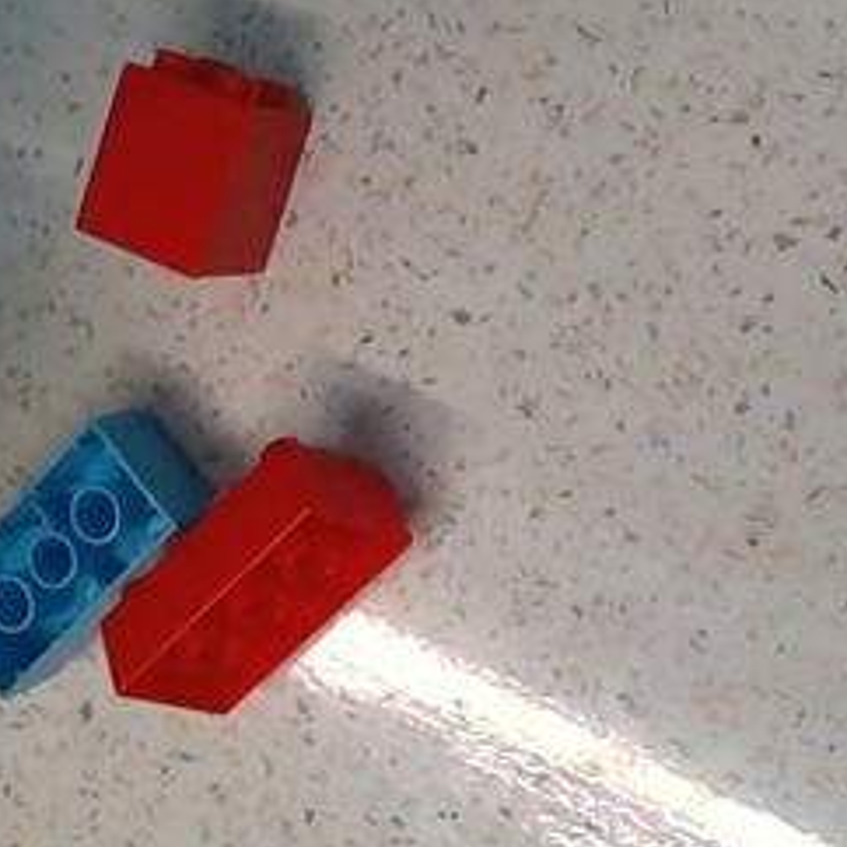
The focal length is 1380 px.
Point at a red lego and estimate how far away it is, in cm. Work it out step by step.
Position in the image: (292, 544)
Edge pixels: (134, 694), (366, 470)
Size in pixels = sqrt((366 - 134)^2 + (694 - 470)^2) = 322 px
Actual size ≈ 6.7 cm
Depth = focal length * actual size / size in pixels = 1380 * 6.7 / 322 = 28.7 cm
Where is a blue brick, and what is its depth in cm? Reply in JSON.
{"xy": [26, 596], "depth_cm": 31.6}
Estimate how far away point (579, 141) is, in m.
0.291
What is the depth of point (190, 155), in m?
0.286
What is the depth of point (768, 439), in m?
0.277
